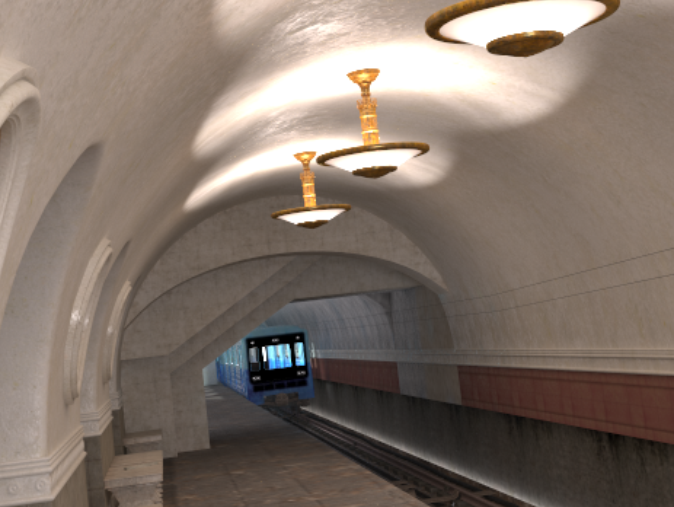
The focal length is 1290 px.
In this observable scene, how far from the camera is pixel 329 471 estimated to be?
16866 mm

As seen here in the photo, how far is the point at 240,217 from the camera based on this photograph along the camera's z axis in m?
20.7

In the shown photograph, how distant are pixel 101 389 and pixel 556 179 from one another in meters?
5.67

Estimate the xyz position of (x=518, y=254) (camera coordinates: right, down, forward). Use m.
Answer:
(2.31, 0.00, 16.37)

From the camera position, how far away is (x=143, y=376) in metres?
22.0

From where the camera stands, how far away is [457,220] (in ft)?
58.1

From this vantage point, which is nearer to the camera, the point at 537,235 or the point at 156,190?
the point at 156,190

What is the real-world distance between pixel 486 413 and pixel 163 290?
5.46m

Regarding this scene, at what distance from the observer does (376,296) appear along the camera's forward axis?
90.7ft

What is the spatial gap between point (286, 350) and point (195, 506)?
89.2 ft

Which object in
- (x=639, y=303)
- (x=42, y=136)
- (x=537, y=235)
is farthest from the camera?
(x=537, y=235)

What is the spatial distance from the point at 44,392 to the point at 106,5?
12.7 ft

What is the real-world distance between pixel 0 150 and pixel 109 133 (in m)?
2.78

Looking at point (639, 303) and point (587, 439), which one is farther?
point (587, 439)

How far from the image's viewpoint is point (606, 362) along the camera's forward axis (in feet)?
47.4

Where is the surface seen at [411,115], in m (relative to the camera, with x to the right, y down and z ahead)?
(0.78, -1.45, 13.51)

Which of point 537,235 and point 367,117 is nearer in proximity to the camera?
point 367,117

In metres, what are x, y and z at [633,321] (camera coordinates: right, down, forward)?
(3.07, 0.70, 13.39)

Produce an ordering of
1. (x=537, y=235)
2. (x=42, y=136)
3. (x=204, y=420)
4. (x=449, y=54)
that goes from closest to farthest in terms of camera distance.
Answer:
1. (x=42, y=136)
2. (x=449, y=54)
3. (x=537, y=235)
4. (x=204, y=420)

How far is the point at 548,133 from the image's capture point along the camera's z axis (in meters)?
12.2

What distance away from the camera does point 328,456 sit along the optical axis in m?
18.8

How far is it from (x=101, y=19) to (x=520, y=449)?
15127 mm

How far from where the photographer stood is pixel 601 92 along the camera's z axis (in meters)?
10.5
